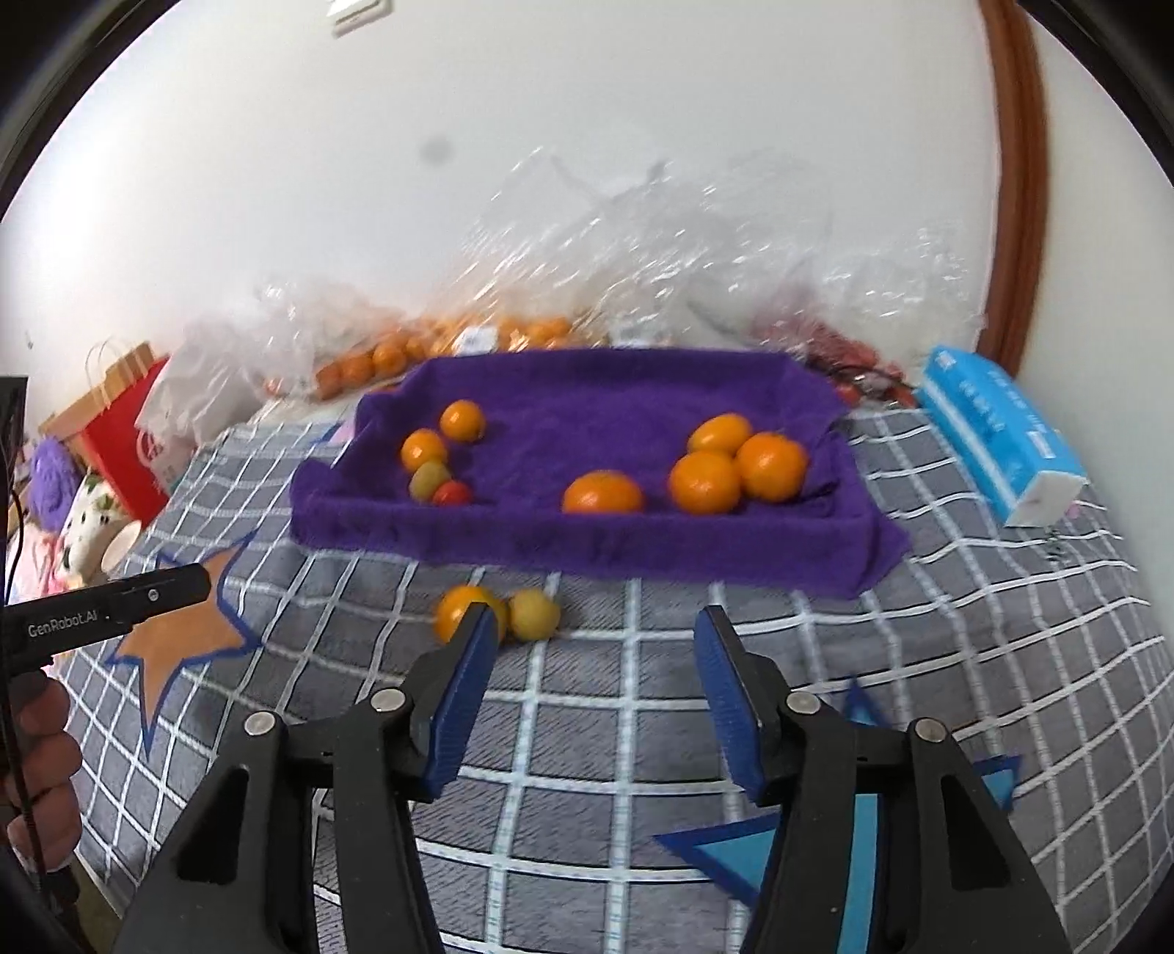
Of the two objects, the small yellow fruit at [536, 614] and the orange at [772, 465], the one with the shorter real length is the small yellow fruit.
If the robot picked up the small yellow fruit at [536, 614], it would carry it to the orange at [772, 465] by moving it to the right in the frame.
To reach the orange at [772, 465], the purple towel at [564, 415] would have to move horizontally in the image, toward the right.
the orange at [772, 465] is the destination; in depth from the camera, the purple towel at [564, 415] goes closer
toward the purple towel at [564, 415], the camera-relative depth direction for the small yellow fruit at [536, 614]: farther
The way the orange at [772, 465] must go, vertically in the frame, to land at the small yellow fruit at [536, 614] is down.
